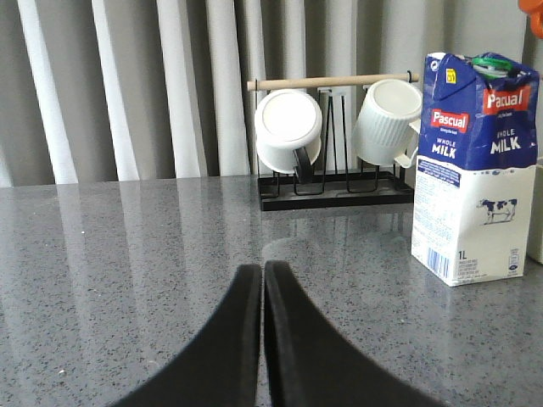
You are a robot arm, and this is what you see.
**Range to the milk? Answer in a sentence.**
I'd say 34.0 centimetres.

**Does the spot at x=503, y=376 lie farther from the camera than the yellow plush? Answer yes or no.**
I'd need a view that shows the yellow plush, and this one doesn't.

